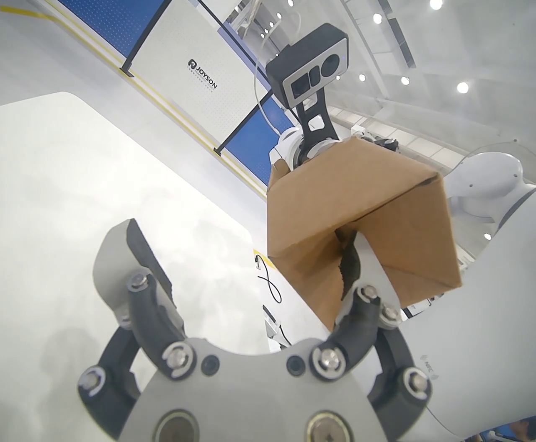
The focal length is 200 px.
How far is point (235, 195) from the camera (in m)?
2.548
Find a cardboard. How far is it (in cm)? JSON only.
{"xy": [362, 186], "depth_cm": 9.6}
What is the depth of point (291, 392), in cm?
5.0
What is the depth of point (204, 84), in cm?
246.9
